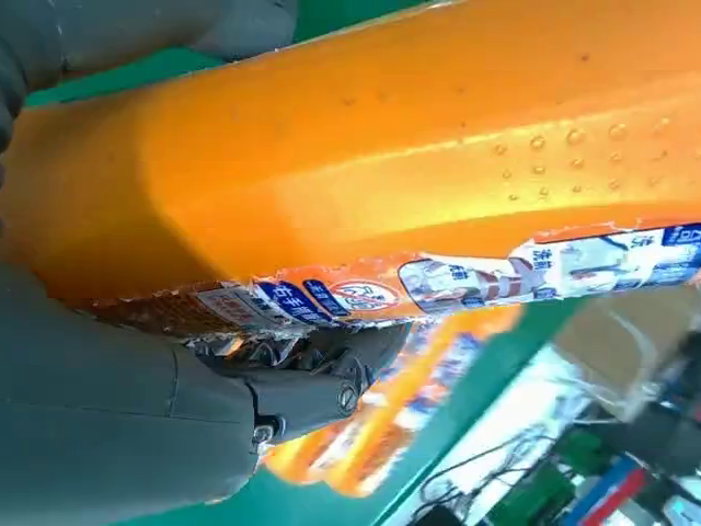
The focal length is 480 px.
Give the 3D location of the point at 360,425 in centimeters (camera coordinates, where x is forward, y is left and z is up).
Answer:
(39.8, -0.8, -13.7)

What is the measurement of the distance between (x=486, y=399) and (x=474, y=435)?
7.3 centimetres

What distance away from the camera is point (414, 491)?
29.28 inches

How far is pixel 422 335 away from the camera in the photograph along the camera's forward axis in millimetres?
399

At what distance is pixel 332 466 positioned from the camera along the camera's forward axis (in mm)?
398

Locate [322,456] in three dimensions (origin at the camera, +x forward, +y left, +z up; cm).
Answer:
(38.6, 2.3, -15.9)

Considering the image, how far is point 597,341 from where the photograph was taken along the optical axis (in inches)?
28.47

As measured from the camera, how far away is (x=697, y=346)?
0.690m

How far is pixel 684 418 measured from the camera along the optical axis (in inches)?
27.98

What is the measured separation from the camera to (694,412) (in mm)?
705

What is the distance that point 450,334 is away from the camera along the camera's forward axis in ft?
1.350

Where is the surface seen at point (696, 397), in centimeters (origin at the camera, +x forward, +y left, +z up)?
(69.4, -48.5, -18.9)

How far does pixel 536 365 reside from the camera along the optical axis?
750 mm
